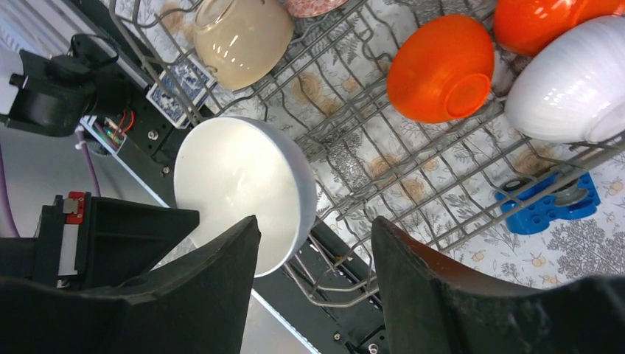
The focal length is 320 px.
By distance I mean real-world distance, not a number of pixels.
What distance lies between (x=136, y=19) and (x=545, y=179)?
53.6 cm

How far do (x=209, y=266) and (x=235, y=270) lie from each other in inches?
0.89

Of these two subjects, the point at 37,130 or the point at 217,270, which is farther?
the point at 37,130

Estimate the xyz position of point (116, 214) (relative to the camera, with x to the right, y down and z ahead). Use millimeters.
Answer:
(-136, 23, 217)

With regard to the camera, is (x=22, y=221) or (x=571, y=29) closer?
(x=571, y=29)

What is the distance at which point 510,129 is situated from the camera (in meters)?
0.37

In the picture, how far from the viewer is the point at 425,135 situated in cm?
38.9

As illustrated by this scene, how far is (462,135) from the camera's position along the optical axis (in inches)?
15.01

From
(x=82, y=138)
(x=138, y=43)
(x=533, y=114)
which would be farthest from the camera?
(x=82, y=138)

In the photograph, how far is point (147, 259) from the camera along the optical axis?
225mm

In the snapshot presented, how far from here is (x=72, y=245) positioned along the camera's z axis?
182mm

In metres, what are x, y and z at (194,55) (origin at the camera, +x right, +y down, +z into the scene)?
(-0.160, -0.166, 0.421)

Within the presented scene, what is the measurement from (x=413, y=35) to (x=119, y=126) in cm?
43.0

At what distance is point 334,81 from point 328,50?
0.04 meters

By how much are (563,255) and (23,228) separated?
838mm

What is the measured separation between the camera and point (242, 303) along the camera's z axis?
0.12m

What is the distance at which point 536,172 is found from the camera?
371mm

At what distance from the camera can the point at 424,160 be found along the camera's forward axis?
38.7cm

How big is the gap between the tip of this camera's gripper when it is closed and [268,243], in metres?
0.11

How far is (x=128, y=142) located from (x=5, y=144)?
0.26m

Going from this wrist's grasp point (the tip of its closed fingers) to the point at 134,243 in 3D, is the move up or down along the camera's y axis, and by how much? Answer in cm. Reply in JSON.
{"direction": "down", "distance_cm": 2.5}

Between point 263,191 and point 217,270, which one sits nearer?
point 217,270

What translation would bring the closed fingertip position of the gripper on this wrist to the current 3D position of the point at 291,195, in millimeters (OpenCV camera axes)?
(-18, -7, 97)

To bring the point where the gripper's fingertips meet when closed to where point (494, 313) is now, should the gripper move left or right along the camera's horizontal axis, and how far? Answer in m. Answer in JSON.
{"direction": "right", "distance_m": 0.027}

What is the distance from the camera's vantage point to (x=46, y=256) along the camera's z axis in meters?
0.17

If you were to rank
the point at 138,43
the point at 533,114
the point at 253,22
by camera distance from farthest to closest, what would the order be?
the point at 138,43, the point at 253,22, the point at 533,114

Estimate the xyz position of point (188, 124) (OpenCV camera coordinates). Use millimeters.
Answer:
(-182, -80, 453)
